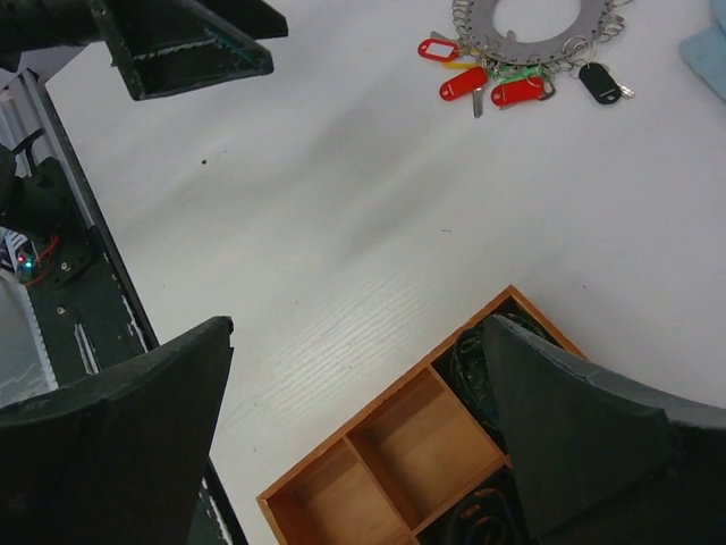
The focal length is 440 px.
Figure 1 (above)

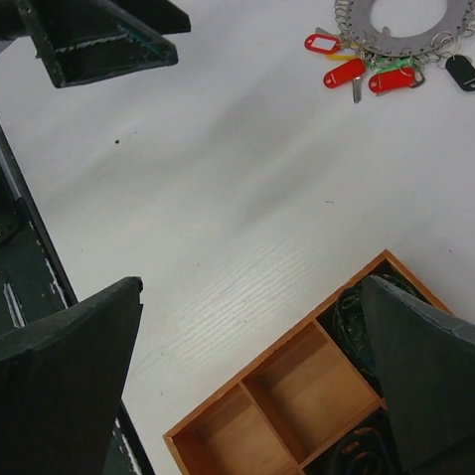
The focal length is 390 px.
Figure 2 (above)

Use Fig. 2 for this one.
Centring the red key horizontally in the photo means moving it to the left.
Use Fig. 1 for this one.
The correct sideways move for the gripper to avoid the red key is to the left.
